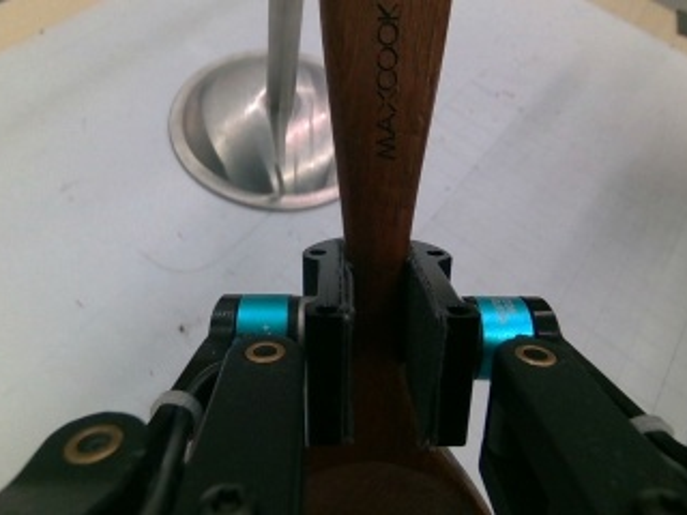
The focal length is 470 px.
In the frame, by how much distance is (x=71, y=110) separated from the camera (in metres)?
0.31

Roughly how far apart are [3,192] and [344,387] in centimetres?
28.6

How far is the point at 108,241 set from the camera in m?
0.27

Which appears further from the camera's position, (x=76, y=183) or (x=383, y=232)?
(x=76, y=183)

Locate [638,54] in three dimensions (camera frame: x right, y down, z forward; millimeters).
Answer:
(274, -189, 439)

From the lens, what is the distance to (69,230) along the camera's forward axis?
0.871 ft

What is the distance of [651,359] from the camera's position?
0.939 feet

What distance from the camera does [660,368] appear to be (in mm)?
284

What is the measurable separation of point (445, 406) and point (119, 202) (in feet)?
0.85

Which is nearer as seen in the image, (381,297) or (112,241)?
(381,297)

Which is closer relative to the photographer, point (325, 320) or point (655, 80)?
point (325, 320)

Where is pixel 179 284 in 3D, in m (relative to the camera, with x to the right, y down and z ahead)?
(-0.093, 0.015, 0.261)

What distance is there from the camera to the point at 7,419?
0.705ft

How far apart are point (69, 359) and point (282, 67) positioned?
20.1 cm

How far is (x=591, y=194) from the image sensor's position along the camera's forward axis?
34.3 centimetres

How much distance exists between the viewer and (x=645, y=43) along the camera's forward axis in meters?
0.45

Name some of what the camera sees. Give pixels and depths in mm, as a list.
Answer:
- spoon handle [378,162]: 82 mm

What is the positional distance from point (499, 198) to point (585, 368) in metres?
0.28
